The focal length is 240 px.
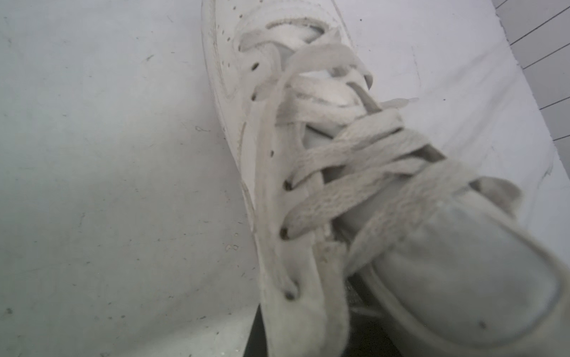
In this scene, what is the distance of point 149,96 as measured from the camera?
157 millimetres

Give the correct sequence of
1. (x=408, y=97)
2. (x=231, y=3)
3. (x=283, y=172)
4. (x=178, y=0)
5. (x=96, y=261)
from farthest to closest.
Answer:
(x=408, y=97) > (x=178, y=0) > (x=96, y=261) > (x=231, y=3) > (x=283, y=172)

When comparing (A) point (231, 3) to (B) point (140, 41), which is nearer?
(A) point (231, 3)

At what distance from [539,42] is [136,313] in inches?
27.51

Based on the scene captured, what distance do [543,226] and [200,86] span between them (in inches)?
17.75

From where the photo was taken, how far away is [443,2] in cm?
37.2

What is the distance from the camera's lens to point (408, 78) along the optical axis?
11.20 inches

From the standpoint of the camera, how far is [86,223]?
0.13 m

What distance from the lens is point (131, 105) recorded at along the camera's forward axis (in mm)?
151

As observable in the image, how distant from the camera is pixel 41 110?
0.427 feet

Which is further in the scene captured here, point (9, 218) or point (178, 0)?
point (178, 0)

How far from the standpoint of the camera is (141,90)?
15.5cm

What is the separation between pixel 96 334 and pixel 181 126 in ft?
0.39

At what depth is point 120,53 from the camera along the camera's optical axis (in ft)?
0.51

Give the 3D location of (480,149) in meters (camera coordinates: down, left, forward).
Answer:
(-0.034, -0.245, 0.314)

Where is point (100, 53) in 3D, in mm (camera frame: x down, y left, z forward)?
(-76, 121, 150)

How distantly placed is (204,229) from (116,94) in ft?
0.33

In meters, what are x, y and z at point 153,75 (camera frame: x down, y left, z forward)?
(-0.067, 0.092, 0.161)

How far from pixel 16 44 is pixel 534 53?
71.2 cm

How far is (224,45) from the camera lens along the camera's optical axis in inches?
4.10

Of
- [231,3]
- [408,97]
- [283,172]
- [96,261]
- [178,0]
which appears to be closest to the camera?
[283,172]

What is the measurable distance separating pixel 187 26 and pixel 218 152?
0.10 meters

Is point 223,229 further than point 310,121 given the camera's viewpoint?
Yes
